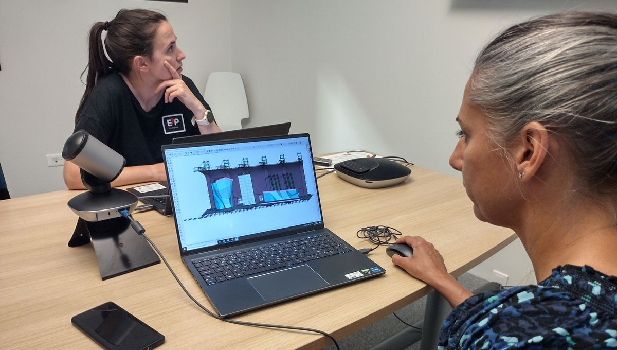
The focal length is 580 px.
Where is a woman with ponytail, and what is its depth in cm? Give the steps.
Position in the image: (138, 94)
Endpoints: (137, 182), (138, 9)
Apparent span = sqrt((138 - 137)**2 + (182 - 9)**2) = 173 px
Actual span ~ 56.1 cm
Distance = focal length * actual span / apparent span = 580 * 56.1 / 173 = 188.1 cm
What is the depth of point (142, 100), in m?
1.92
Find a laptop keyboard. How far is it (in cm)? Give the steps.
Position in the image: (268, 258)
Endpoints: (197, 270), (342, 243)
Apparent span = sqrt((342 - 197)**2 + (270 - 243)**2) = 147 px
Actual span ~ 30.2 cm
Distance = focal length * actual span / apparent span = 580 * 30.2 / 147 = 119.2 cm
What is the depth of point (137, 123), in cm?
189.0
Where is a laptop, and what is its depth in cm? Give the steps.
Position in the image: (256, 223)
Endpoints: (166, 145), (330, 287)
Apparent span = sqrt((330 - 166)**2 + (287 - 145)**2) = 217 px
Actual span ~ 46.0 cm
Distance = focal length * actual span / apparent span = 580 * 46.0 / 217 = 122.9 cm
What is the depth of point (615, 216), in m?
0.87
